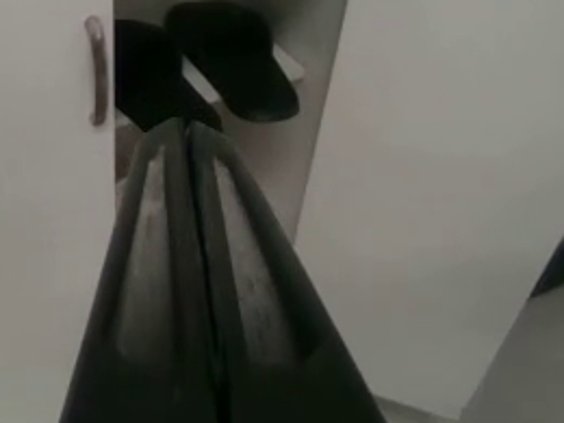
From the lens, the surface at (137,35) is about twenty-nine inches away.
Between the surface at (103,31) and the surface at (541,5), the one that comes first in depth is the surface at (103,31).
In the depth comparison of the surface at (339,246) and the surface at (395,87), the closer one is the surface at (395,87).
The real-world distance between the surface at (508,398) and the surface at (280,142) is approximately twenty-nine inches.
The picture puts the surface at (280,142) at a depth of thirty-six inches.
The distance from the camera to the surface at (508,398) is fifty-four inches.
